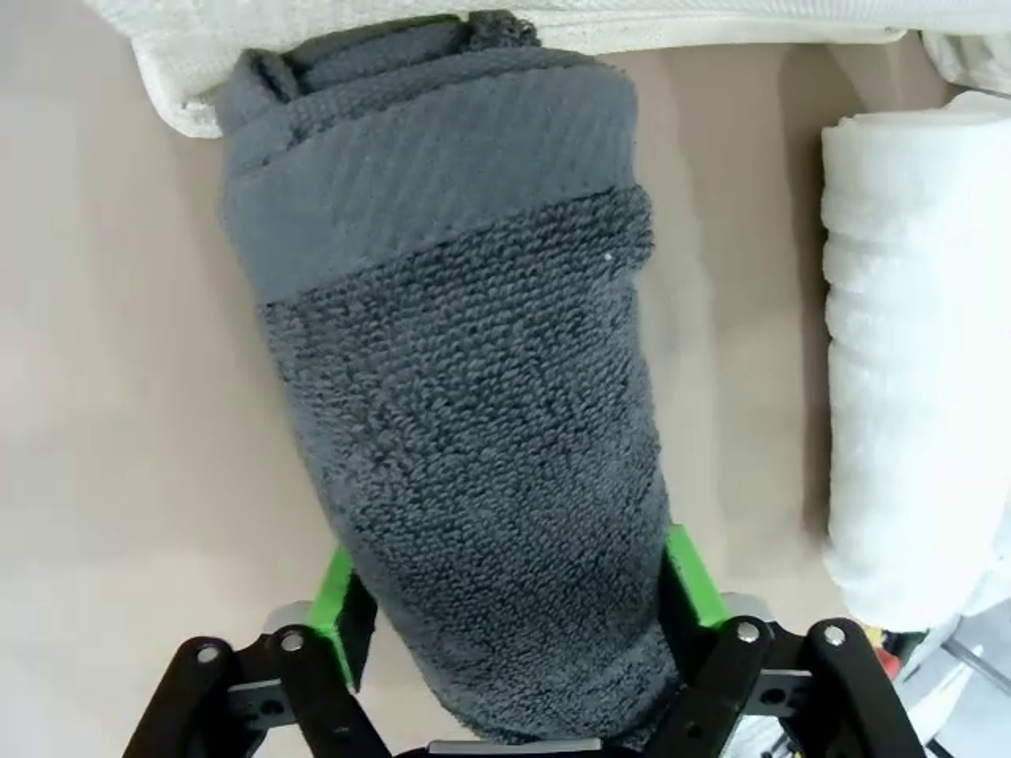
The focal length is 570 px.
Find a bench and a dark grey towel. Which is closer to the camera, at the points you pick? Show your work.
Bench: pixel (111, 397), depth ≈ 13.1 cm
Dark grey towel: pixel (460, 381), depth ≈ 8.5 cm
Depths: 8.5 < 13.1
Closer to the camera: dark grey towel
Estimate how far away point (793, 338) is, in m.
0.198
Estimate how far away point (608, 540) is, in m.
0.104
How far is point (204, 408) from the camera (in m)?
0.141
